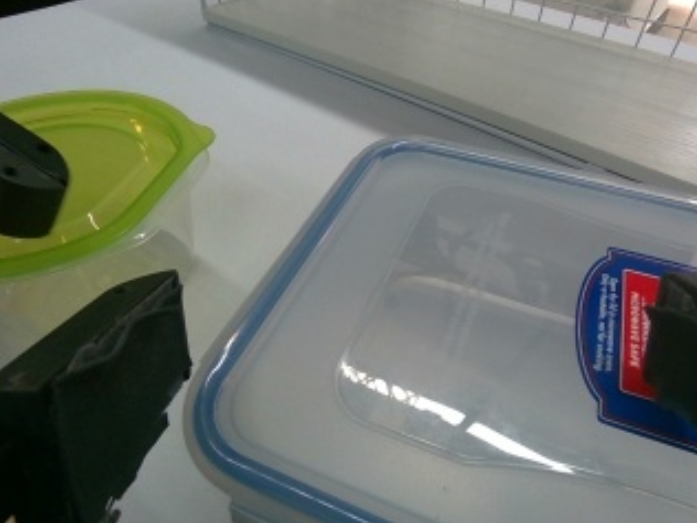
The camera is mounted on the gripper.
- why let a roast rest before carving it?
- Resting lets the juices settle back into the meat so less runs out when it's cut.
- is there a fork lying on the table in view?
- No, there's no fork in view.
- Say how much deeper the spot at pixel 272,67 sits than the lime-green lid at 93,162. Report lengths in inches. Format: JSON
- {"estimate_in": 7.0}
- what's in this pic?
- Two lidded plastic food containers, one with a green lid and one with a blue rim, sit on a white surface near black gripper fingers, with a wire rack behind.
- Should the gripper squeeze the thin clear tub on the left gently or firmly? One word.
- Gently
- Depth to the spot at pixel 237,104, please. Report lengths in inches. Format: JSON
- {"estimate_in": 12.5}
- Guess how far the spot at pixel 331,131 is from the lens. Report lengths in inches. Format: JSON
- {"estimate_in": 11.6}
